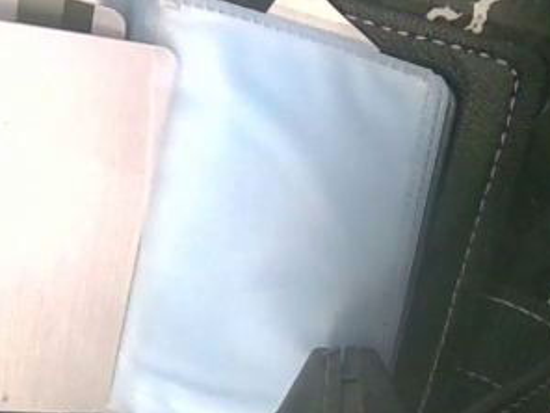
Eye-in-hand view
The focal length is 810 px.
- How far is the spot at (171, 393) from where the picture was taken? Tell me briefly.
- The depth of the spot at (171, 393) is 169 millimetres.
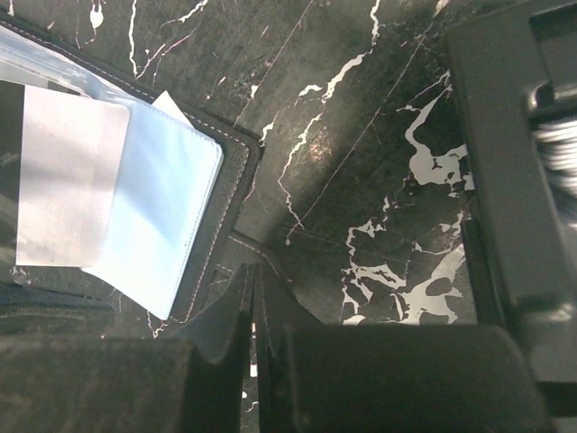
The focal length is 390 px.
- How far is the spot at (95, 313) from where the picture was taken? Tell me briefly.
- The depth of the spot at (95, 313) is 122 millimetres.
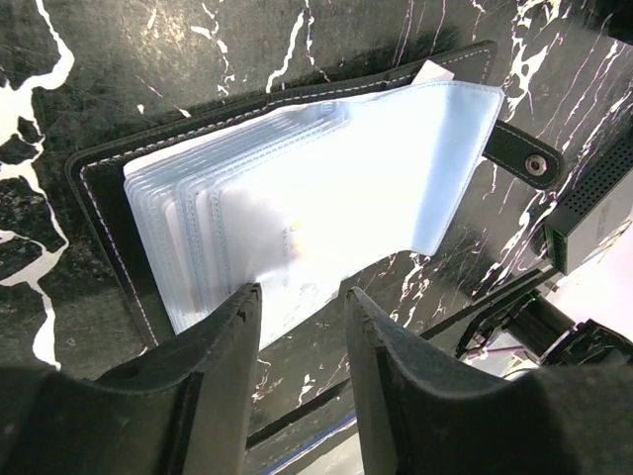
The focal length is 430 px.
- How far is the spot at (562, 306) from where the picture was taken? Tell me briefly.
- The depth of the spot at (562, 306) is 811 millimetres.
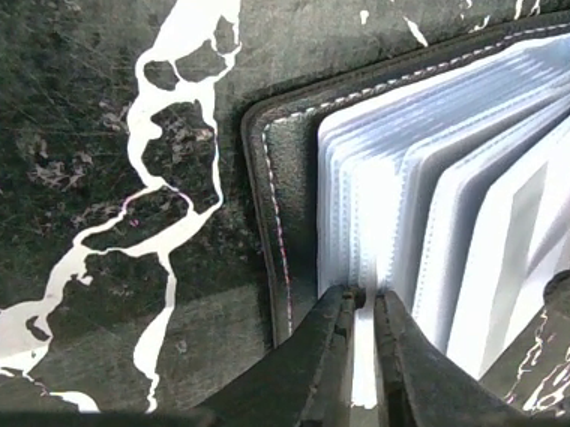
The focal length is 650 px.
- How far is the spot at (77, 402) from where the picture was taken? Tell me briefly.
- The depth of the spot at (77, 402) is 151 millimetres.
